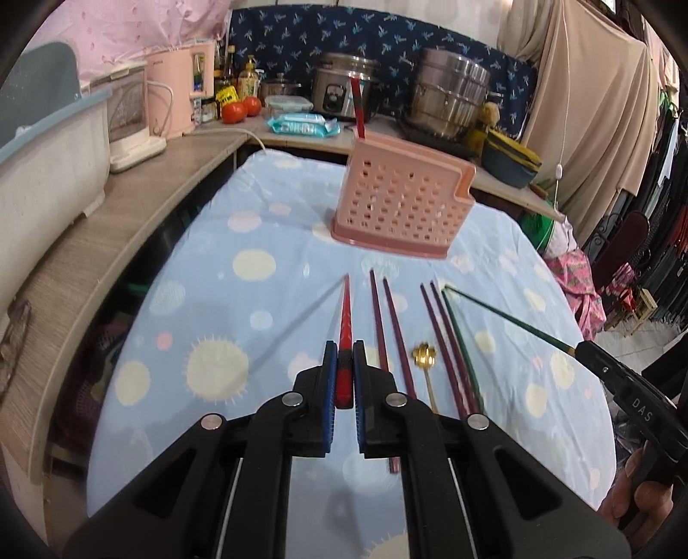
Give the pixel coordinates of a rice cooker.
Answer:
(344, 87)

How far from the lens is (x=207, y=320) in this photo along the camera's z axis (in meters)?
0.24

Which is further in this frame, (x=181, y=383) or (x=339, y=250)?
(x=339, y=250)

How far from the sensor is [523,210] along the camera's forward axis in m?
0.86

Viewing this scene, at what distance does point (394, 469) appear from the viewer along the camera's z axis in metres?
0.18

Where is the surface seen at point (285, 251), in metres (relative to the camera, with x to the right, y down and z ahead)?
(-0.076, -0.035, 0.330)

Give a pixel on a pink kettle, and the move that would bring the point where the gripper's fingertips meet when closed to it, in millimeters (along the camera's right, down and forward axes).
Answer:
(178,90), offset (-388, -477, 275)

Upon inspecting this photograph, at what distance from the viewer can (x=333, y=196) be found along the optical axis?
45.2cm

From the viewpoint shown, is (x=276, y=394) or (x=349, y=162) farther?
(x=349, y=162)

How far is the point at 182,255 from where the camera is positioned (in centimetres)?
29.2

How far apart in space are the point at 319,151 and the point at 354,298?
0.48 meters

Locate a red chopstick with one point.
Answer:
(345,318)

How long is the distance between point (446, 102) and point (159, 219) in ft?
2.79

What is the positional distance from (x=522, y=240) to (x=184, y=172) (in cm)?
72.1

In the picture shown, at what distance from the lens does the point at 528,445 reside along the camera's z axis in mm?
199

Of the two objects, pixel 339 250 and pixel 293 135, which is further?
pixel 293 135

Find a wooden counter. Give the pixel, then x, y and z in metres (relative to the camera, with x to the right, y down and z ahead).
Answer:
(128,206), at (-0.310, -0.104, 0.275)

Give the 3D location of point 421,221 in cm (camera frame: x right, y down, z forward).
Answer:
(10.5, -7.9, 34.7)

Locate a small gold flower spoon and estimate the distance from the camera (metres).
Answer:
[425,359], 0.257 metres

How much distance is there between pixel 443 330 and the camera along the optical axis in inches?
11.58

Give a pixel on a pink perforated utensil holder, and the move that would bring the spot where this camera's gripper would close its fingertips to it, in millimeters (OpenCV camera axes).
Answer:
(402, 201), offset (73, -133, 191)

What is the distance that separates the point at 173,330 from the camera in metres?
0.22

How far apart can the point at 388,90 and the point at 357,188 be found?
3.337 ft
